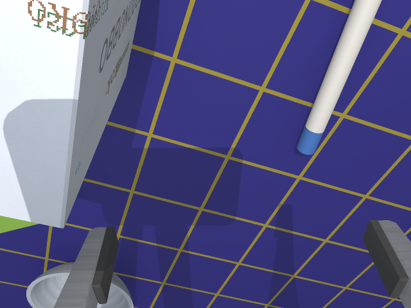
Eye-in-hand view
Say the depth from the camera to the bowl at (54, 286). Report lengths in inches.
About 10.5 inches.
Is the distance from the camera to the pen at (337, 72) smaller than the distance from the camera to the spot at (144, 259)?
Yes.
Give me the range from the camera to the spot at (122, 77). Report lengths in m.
It's roughly 0.150 meters from the lens.
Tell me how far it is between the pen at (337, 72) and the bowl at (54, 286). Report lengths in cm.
Somewhere around 24.7 centimeters.
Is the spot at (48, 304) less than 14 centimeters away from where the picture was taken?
No.
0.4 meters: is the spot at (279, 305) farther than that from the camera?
No.
